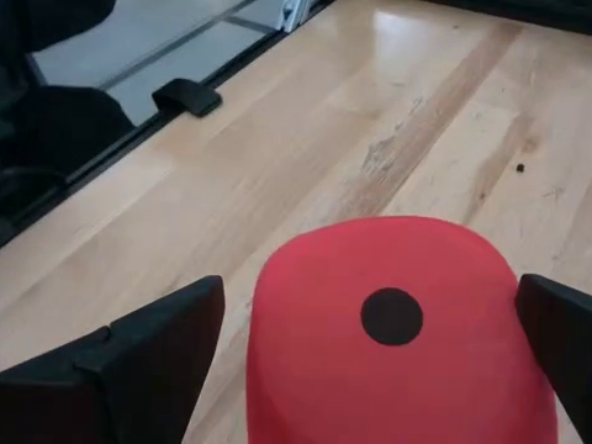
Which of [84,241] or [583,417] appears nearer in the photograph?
[583,417]

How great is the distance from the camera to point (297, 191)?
0.809 feet

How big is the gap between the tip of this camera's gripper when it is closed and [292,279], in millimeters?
22

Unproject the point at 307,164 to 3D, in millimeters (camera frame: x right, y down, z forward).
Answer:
(8, -37, 260)

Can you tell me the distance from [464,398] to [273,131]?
0.234m

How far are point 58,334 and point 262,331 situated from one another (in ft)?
0.514

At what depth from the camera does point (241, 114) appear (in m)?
0.309

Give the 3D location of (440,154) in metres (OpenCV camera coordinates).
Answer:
(0.091, -0.042, 0.244)

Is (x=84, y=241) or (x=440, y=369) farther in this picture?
(x=84, y=241)

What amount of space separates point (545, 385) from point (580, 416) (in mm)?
10

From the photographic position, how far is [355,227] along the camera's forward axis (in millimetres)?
121

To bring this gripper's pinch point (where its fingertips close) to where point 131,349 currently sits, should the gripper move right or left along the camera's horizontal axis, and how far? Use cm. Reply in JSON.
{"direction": "left", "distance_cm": 4.8}

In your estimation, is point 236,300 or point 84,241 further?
point 84,241

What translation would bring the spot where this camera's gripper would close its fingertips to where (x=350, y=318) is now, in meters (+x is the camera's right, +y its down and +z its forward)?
(-0.006, 0.005, -0.006)

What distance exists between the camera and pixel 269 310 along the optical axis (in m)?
0.108

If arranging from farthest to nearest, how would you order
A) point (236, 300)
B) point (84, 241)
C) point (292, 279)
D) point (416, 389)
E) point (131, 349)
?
1. point (84, 241)
2. point (236, 300)
3. point (292, 279)
4. point (416, 389)
5. point (131, 349)

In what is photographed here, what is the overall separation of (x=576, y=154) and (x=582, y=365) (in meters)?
0.196

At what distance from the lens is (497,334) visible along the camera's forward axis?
9.4cm

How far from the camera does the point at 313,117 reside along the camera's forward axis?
0.290 metres

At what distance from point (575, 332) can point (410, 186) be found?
160 mm

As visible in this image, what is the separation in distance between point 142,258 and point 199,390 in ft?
0.510

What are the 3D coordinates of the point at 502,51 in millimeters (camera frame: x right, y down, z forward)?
(165, -136, 304)

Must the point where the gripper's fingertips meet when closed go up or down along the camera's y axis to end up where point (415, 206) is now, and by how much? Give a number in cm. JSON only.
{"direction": "up", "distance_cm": 2.9}

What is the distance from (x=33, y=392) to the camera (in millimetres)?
51

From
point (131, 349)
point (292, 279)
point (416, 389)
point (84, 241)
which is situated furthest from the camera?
point (84, 241)

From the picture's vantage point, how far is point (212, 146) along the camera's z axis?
289 millimetres

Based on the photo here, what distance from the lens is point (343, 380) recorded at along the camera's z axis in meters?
0.092
